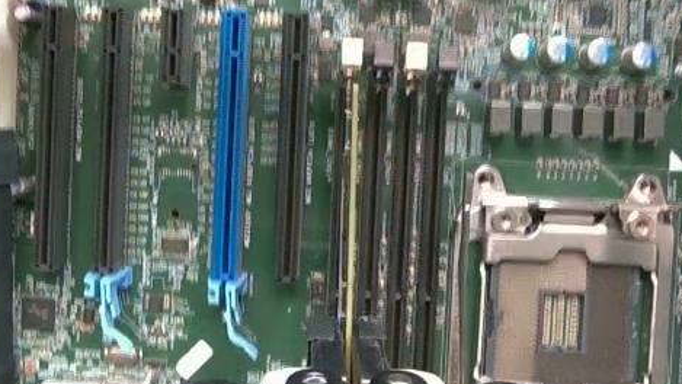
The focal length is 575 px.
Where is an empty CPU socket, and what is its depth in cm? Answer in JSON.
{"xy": [562, 308], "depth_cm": 19.7}
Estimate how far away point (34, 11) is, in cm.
19.4
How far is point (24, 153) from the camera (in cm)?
20.1
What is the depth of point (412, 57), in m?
0.180
